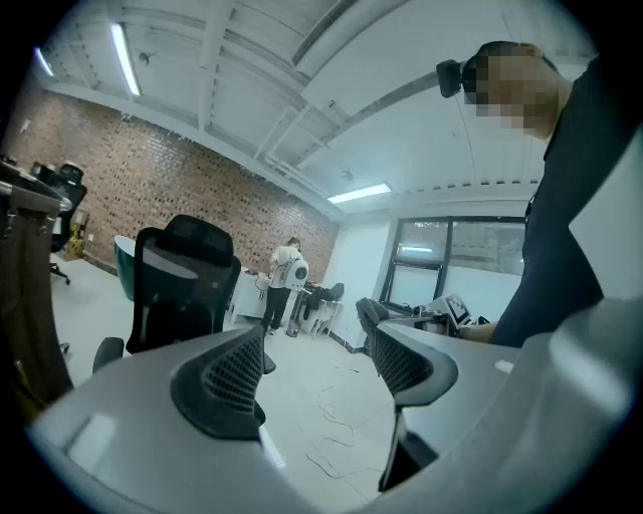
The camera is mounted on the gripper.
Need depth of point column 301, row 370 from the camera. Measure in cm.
153.1cm
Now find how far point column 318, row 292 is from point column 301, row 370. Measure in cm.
135.8cm
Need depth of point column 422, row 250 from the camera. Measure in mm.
2429mm
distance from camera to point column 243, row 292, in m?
2.121m
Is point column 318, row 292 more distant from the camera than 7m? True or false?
False
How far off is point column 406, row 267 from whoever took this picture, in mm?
2589mm
